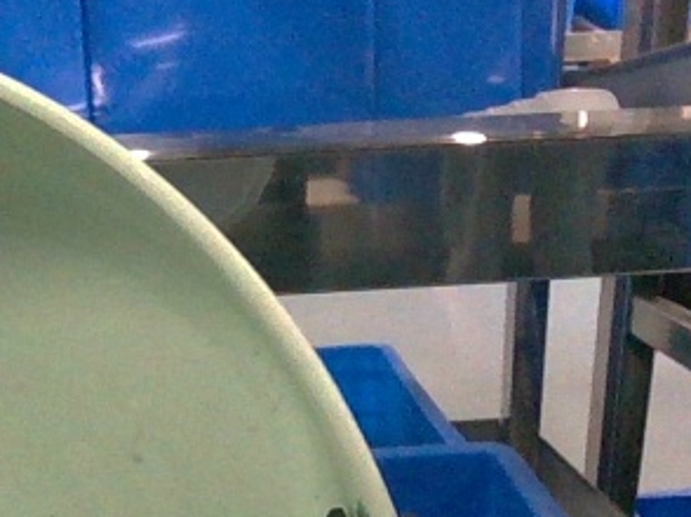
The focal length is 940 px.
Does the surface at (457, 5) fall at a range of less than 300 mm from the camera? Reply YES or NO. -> NO.
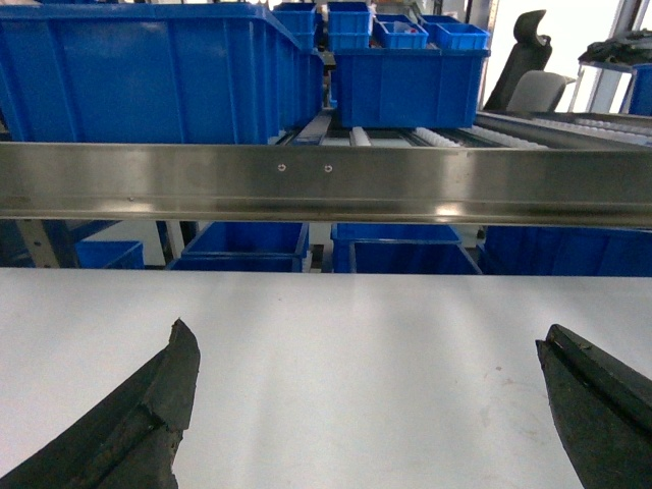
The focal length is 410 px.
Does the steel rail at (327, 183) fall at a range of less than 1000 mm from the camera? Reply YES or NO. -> YES.
